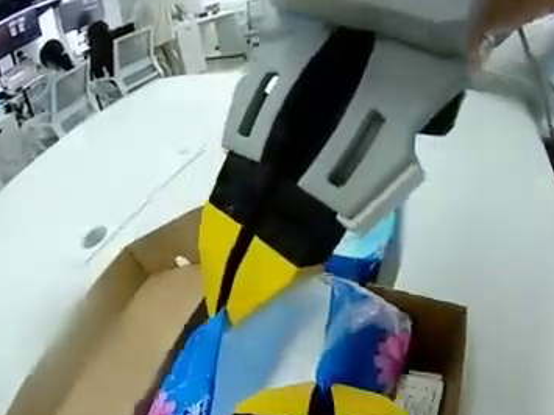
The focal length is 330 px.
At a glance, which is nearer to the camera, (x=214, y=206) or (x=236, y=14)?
(x=214, y=206)

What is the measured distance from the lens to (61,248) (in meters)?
0.408

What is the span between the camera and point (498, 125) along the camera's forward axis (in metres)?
0.502

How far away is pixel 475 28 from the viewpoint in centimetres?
7.1

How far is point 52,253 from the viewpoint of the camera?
404 mm

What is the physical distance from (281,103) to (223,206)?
4.3 cm

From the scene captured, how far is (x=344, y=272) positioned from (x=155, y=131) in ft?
1.835

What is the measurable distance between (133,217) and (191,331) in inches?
11.71

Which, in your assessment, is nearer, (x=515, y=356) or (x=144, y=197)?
(x=515, y=356)

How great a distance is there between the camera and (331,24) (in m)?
0.102

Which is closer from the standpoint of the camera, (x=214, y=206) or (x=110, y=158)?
(x=214, y=206)

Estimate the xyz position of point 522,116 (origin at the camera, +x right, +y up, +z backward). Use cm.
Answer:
(50.2, 20.5, -53.1)

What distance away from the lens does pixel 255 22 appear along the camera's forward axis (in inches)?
151.58

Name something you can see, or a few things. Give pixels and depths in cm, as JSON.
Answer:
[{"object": "soft blue-and-white plastic pack", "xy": [348, 333], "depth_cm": 12.2}]

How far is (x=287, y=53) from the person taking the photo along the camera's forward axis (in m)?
0.113

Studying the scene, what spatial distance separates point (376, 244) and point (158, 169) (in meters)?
0.391

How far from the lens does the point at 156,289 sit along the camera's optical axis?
0.273 metres

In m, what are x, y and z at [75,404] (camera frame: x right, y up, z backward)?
(-0.174, -0.154, -0.198)
